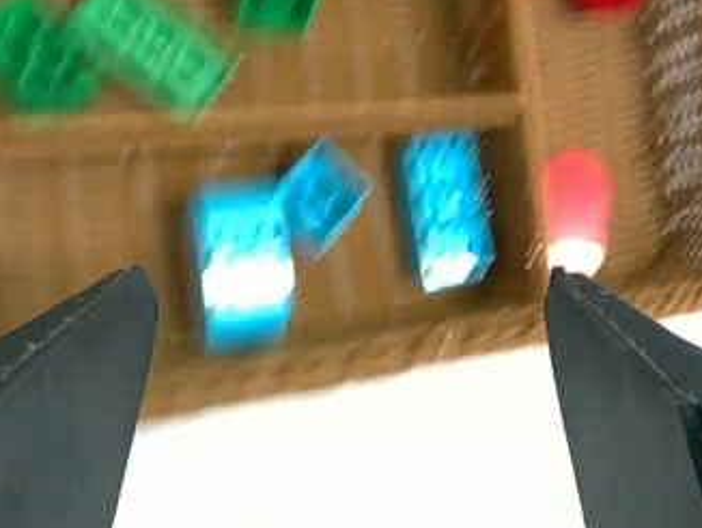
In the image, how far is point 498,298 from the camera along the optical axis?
39.0cm

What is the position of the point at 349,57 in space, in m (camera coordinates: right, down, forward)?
(0.000, -0.096, 0.385)

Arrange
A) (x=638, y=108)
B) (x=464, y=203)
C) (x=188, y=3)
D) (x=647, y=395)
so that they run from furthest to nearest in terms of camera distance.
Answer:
1. (x=638, y=108)
2. (x=464, y=203)
3. (x=188, y=3)
4. (x=647, y=395)

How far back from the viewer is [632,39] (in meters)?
0.438

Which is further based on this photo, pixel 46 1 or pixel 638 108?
pixel 638 108

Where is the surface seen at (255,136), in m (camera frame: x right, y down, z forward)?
(-0.038, -0.051, 0.333)

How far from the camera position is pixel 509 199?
378 millimetres

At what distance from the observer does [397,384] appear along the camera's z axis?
404 millimetres

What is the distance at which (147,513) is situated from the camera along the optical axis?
1.197ft

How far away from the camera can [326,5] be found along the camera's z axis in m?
0.380

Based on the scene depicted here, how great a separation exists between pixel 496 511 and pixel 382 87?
21.4 cm

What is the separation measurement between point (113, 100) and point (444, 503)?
0.240 meters

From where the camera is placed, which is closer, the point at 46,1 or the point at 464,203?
the point at 46,1

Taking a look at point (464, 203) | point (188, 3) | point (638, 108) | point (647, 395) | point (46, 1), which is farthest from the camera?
point (638, 108)

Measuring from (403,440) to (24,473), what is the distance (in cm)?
31.6

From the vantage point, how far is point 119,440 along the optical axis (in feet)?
0.447

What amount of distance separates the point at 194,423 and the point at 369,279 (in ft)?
0.323

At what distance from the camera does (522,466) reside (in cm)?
42.9

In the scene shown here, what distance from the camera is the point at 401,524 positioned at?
1.333 ft

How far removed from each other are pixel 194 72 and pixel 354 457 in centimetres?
18.7

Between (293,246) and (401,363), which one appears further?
(293,246)

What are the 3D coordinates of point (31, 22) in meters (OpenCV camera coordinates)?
(-0.123, -0.093, 0.321)
